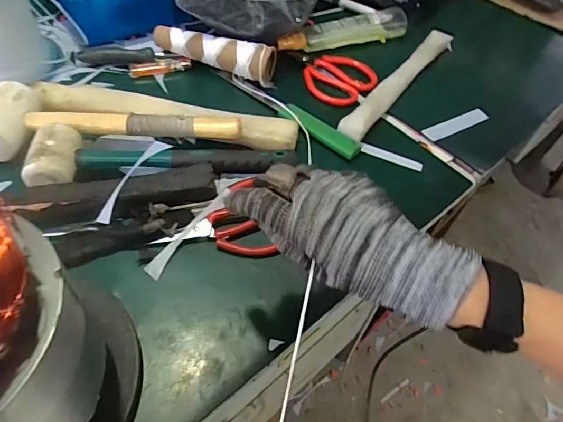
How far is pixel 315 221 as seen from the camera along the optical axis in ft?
0.874

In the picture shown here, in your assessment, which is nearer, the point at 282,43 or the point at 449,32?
the point at 282,43

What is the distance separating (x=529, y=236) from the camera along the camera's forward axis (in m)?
1.368

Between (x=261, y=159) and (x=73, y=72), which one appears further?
(x=73, y=72)

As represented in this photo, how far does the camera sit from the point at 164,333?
37.6 cm

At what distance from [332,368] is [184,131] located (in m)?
0.816

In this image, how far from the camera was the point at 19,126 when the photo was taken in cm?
46.2

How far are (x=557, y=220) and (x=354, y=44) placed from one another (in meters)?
1.102

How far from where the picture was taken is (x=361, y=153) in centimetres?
51.9

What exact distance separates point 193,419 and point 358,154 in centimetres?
34.1

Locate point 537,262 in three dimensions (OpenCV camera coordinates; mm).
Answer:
(803, 162, 1318)

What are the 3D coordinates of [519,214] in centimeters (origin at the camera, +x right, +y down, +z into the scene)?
(79.5, 1.3, 139.8)

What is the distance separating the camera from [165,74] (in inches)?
23.49

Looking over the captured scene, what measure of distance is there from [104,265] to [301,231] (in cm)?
23.3

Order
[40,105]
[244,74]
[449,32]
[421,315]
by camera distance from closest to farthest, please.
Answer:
[421,315]
[40,105]
[244,74]
[449,32]

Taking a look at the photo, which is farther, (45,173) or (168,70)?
(168,70)

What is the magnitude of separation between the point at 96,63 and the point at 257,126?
0.279 meters

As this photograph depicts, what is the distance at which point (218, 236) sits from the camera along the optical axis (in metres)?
0.430

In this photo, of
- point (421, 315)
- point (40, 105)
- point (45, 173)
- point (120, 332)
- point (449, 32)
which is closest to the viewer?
point (421, 315)

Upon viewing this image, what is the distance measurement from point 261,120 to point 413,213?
21.4 centimetres

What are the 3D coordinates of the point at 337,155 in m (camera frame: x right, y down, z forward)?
(0.069, -0.068, 0.515)

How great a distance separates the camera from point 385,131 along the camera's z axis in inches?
21.78

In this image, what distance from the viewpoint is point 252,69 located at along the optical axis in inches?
22.27
